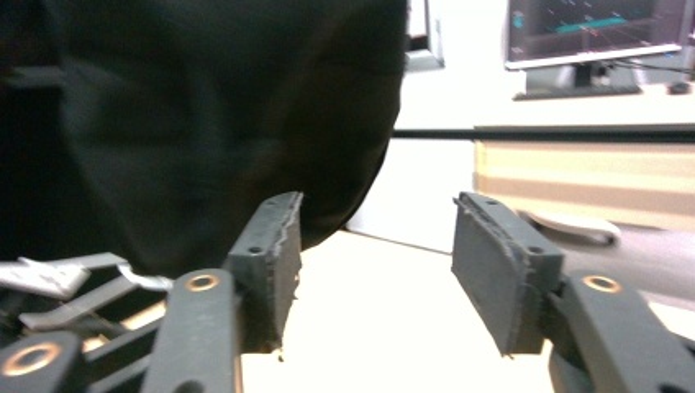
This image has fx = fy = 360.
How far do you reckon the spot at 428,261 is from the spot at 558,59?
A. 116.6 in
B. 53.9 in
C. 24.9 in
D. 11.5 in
B
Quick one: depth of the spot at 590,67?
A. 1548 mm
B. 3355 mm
A
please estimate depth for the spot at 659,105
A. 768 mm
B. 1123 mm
B
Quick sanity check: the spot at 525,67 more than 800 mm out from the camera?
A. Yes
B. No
A
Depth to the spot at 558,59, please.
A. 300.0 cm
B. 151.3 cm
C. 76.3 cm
B
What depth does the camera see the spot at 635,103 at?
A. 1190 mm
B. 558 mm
A
